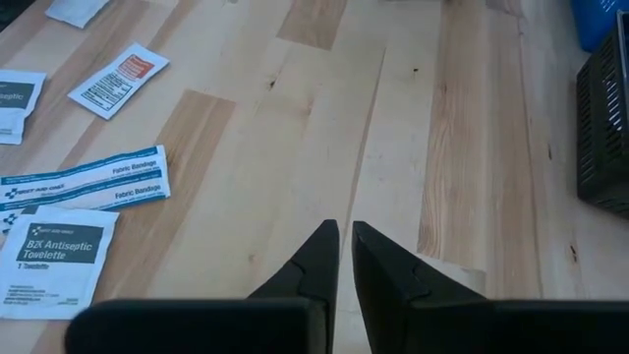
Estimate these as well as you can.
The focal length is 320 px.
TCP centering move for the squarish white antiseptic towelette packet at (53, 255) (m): 0.147 to the left, then 0.040 down
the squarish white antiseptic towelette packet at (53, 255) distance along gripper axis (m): 0.044
